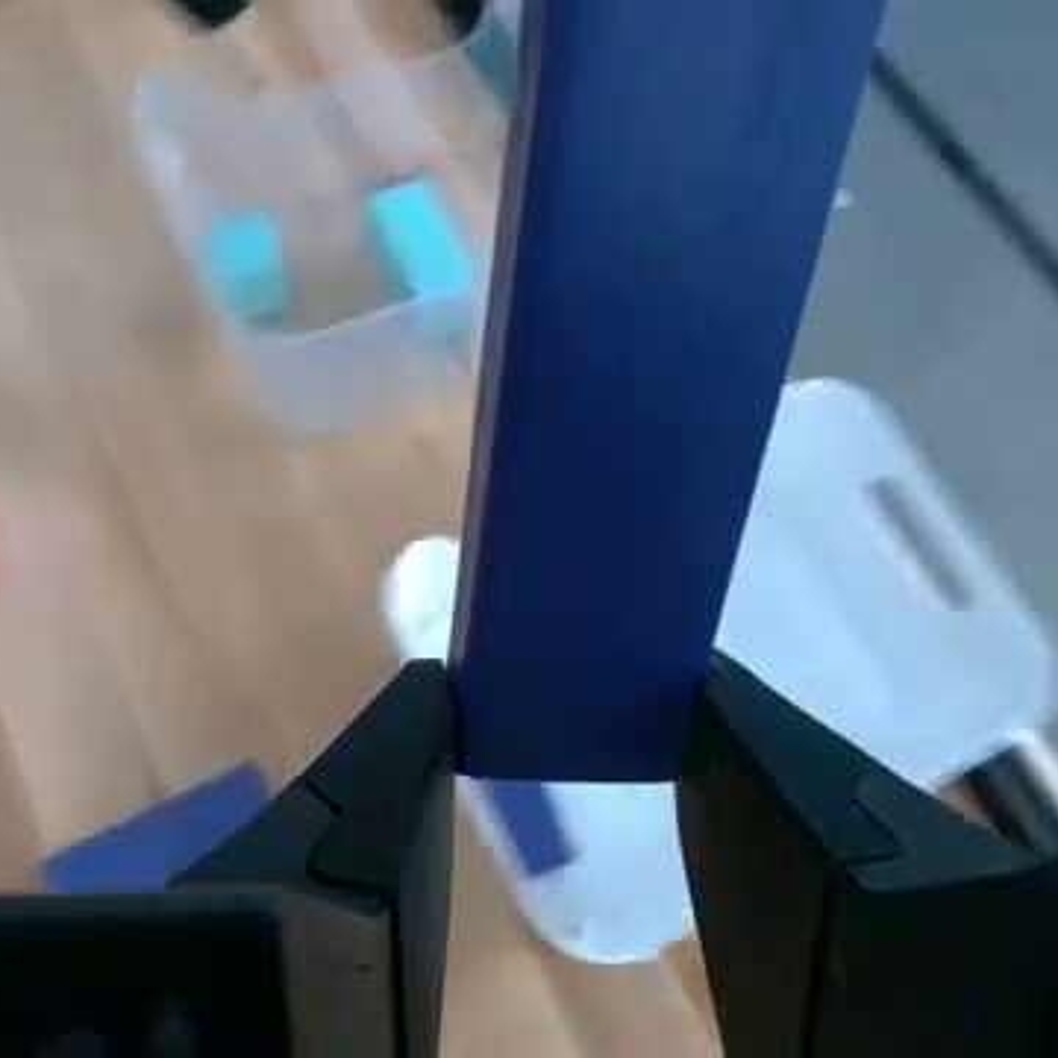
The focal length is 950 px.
Suppose a cable pulls the purple-blue bar at (686, 113) and the blue block at (242, 251) toward the lens at the same speed. Does the purple-blue bar at (686, 113) arrive first? -> yes
If the blue block at (242, 251) and the purple-blue bar at (686, 113) were accidentally swapped, on which side of the blue block at (242, 251) would the purple-blue bar at (686, 113) then be, right or left? -> left
Sweeping a vertical line from the image's left edge toward its right, would it reach the blue block at (242, 251) before the purple-blue bar at (686, 113)? -> yes
